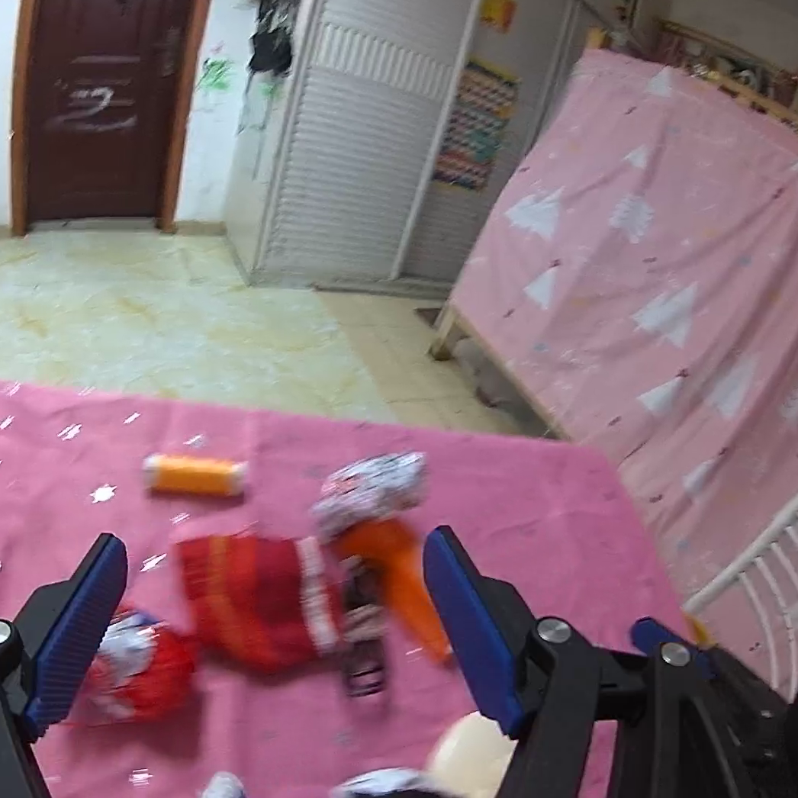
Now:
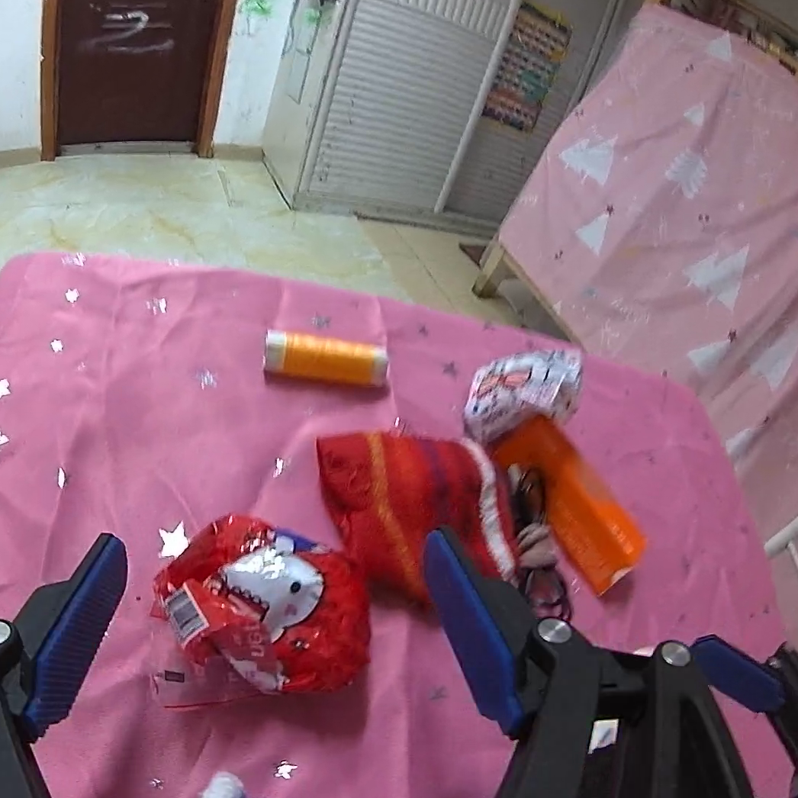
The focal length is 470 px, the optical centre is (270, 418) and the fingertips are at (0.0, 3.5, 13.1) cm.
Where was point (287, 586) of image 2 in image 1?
[125, 648]
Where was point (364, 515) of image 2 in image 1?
[201, 601]
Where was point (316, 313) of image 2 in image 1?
[197, 432]
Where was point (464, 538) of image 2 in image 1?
[284, 620]
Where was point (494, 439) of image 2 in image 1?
[336, 534]
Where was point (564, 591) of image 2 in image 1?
[382, 661]
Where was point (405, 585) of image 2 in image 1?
[234, 654]
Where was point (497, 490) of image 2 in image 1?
[326, 579]
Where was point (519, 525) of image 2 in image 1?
[350, 606]
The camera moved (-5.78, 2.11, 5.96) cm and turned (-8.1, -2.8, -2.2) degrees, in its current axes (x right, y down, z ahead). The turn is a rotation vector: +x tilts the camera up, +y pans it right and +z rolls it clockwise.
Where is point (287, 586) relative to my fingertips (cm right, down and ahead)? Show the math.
Match in image 1: (125, 648)
Lens distortion: too large to triangulate
Depth by eye ≈ 12.4 cm
Right of the camera ≈ 0.4 cm
Down from the camera ≈ 4.7 cm
Offset = (right, down, depth) - fingertips = (0.4, 4.7, 12.4) - (0.0, 3.5, 13.1) = (0.4, 1.2, -0.7) cm
Is that point where the fingertips would close? yes
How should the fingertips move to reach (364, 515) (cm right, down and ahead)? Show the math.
Match in image 1: (201, 601)
Lens distortion: small
Corrected for the turn = (201, 601) rotated by (8.1, 2.8, 2.2) degrees = (221, 525)
Shift in x = 221 - 364 = -143 px
Pixels from centre = 221 - 270 = -49 px
Depth = (focal length × move right - pixels from centre × move ahead) / shift = (470 × (-5.78) - (-49) × 5.96) / (-143) = (-2716.6 - (-292.04)) / (-143) = -2424.56 / (-143) = 17.0 cm
Right of the camera = (x - centre x) × depth / focal length = (364 - 270) × 17.0 / 470 = 3.4 cm
Down from the camera = (y - centre y) × depth / focal length = (515 - 418) × 17.0 / 470 = 3.5 cm
Offset = (right, down, depth) - fingertips = (3.4, 3.5, 17.0) - (0.0, 3.5, 13.1) = (3.4, 0.0, 3.9) cm
Is that point where the fingertips would close? no
